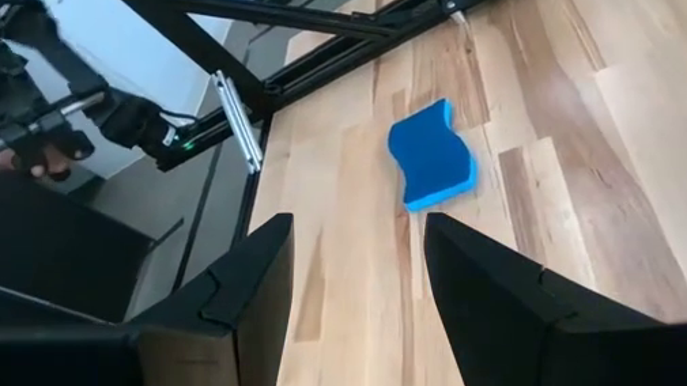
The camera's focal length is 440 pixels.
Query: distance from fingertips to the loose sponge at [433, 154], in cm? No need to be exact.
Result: Approx. 32 cm.
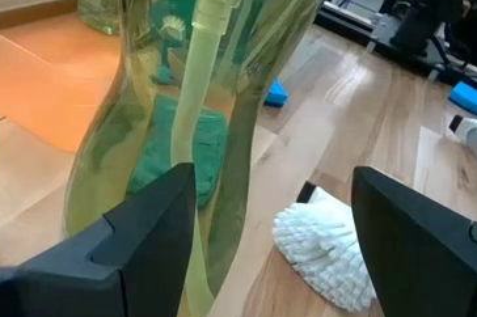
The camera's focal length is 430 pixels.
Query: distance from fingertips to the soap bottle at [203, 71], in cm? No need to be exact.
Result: Approx. 4 cm.
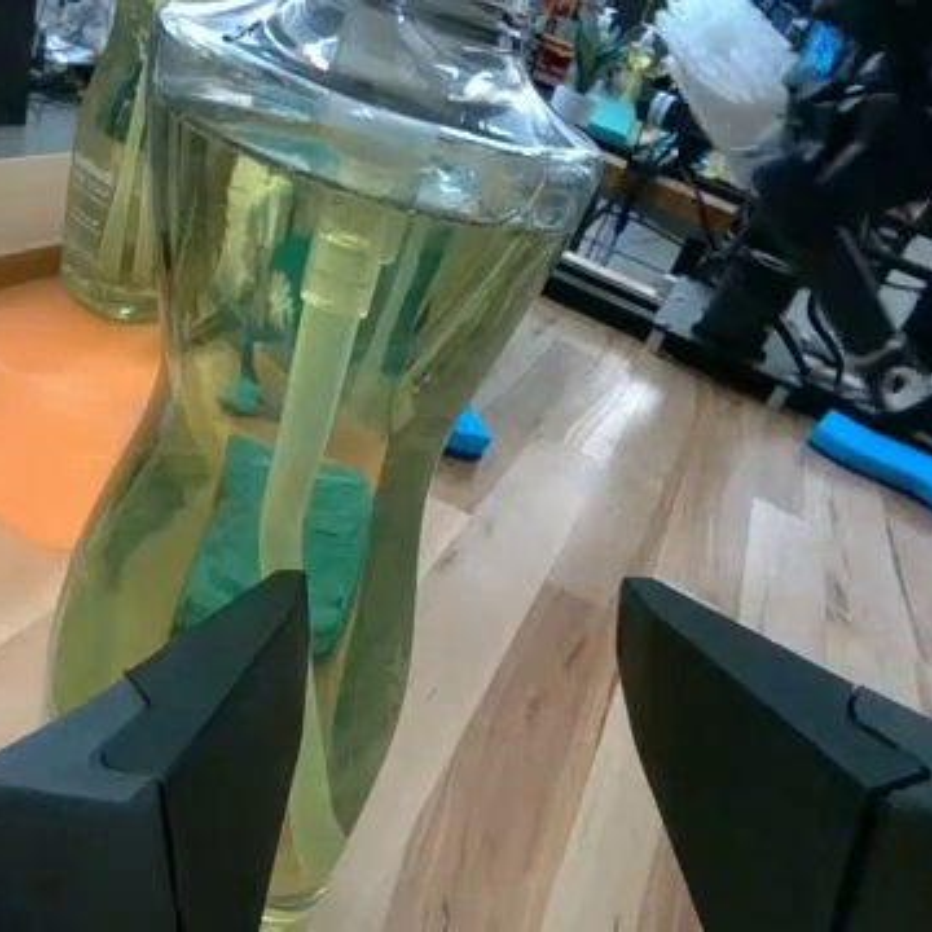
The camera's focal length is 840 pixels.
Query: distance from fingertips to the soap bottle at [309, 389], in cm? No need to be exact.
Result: Approx. 4 cm.
